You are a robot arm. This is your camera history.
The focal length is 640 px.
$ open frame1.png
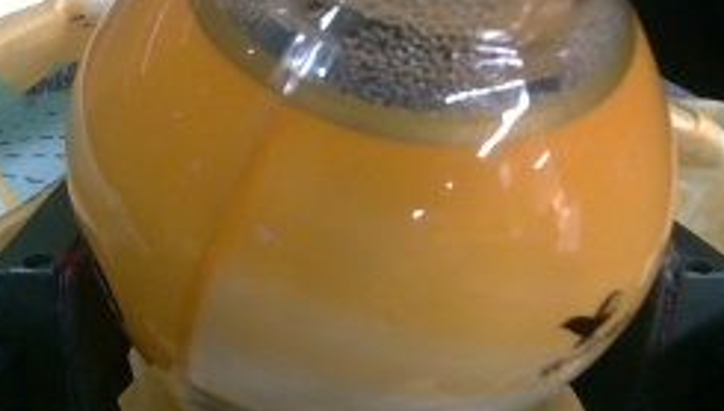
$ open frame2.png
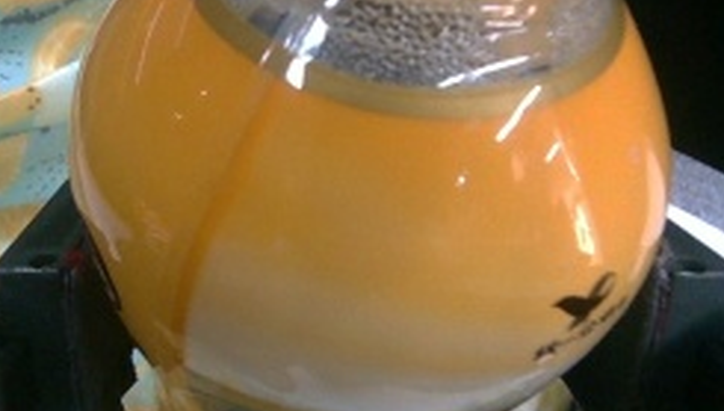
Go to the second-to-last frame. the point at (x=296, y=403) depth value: 67 mm
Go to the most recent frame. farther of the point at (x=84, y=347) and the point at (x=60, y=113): the point at (x=60, y=113)
